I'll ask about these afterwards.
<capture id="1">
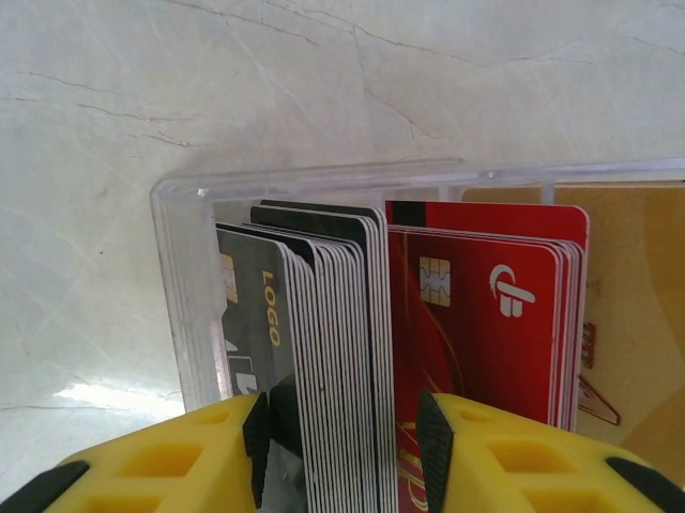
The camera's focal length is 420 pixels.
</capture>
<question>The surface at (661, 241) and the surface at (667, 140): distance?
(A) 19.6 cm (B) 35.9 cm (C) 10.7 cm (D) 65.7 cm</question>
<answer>C</answer>
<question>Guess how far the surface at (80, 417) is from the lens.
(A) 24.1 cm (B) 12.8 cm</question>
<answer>B</answer>
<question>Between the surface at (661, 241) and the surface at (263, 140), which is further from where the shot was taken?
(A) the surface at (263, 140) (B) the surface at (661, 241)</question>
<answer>A</answer>
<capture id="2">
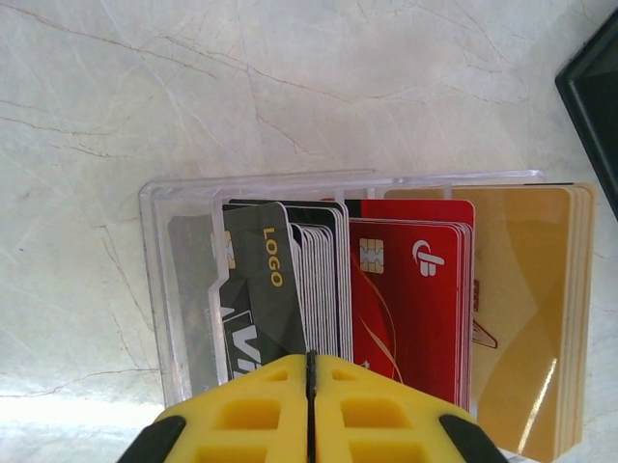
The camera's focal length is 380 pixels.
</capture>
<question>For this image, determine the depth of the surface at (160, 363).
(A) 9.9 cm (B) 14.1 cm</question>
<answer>B</answer>
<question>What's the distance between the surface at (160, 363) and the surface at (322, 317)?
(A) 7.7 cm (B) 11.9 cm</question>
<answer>A</answer>
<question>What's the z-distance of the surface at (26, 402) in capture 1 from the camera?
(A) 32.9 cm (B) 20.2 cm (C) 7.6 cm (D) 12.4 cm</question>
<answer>D</answer>
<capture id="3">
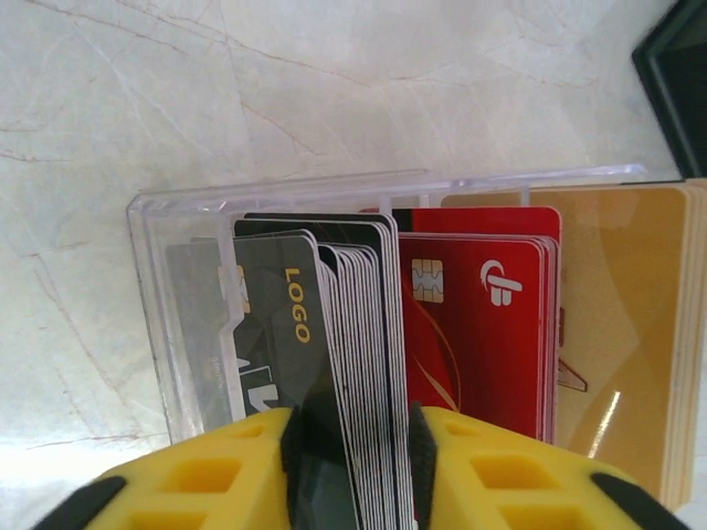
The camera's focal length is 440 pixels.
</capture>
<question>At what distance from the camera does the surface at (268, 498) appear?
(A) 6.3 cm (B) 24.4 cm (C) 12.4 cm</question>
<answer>A</answer>
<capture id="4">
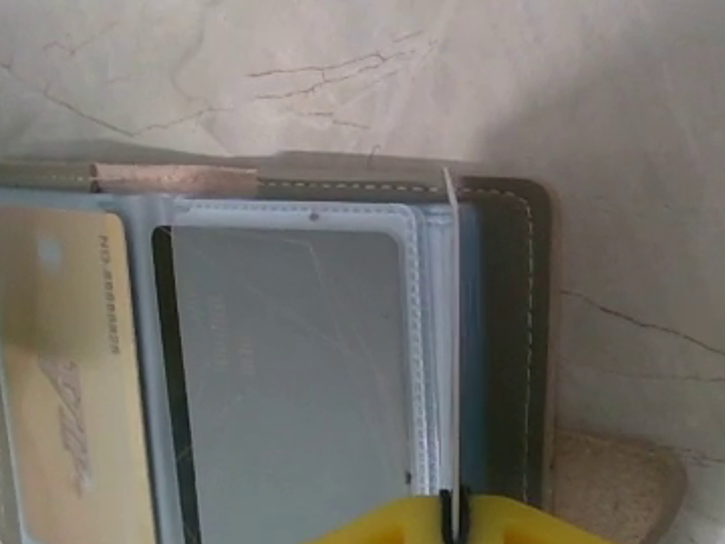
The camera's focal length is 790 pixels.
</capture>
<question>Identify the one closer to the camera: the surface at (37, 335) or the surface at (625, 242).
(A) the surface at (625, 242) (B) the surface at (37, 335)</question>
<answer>A</answer>
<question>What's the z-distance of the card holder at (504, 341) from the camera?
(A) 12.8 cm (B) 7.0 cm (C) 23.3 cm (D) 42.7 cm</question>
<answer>A</answer>
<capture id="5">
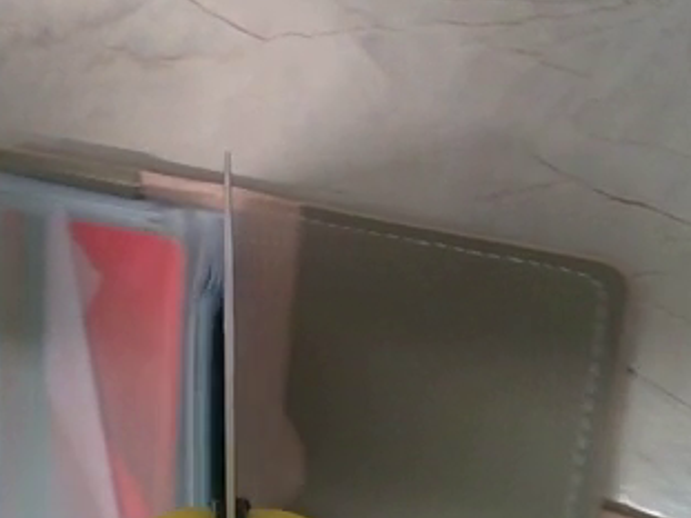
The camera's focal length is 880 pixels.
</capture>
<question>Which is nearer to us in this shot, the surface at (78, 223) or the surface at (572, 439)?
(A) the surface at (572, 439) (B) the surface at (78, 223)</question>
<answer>A</answer>
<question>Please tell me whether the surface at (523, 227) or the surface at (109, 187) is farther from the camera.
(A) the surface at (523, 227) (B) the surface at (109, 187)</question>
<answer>B</answer>
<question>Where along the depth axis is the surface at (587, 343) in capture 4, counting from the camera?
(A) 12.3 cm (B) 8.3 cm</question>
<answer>A</answer>
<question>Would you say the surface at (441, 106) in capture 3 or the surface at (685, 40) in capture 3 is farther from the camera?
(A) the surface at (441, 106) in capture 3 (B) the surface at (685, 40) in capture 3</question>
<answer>B</answer>
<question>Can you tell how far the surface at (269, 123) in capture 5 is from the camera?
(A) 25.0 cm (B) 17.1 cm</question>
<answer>B</answer>
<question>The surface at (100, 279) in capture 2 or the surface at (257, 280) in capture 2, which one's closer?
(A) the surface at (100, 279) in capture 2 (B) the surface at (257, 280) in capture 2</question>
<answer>B</answer>
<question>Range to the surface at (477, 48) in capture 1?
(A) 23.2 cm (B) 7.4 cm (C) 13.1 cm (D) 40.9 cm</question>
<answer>C</answer>
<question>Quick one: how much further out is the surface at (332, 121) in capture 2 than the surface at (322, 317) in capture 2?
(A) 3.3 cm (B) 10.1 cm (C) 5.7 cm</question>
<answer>C</answer>
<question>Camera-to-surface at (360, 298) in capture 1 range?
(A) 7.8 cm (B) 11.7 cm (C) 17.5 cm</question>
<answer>A</answer>
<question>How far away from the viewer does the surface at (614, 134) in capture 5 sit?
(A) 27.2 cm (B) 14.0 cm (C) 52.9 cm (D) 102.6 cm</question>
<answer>B</answer>
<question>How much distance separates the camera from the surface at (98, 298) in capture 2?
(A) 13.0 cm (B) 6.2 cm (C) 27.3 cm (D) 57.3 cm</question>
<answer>A</answer>
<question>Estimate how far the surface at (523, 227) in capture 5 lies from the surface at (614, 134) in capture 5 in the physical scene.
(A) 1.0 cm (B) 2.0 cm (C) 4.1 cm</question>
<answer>B</answer>
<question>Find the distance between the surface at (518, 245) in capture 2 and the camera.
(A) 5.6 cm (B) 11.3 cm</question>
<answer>B</answer>
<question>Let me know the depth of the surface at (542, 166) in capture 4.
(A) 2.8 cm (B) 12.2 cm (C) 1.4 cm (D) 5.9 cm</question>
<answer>B</answer>
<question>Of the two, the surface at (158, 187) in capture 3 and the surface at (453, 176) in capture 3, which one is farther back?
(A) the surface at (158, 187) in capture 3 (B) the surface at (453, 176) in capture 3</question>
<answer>B</answer>
